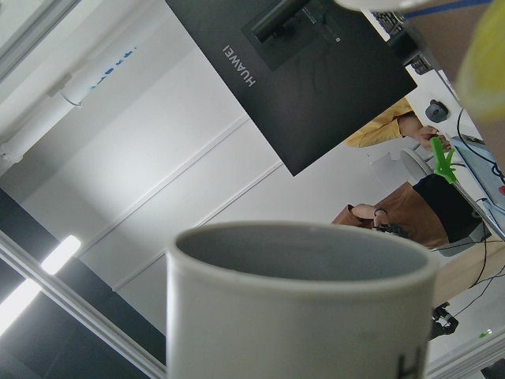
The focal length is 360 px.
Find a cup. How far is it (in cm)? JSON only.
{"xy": [304, 308], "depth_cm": 8.7}
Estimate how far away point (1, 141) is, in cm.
236.5
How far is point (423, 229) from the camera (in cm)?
188.8
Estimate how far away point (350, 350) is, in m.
0.091
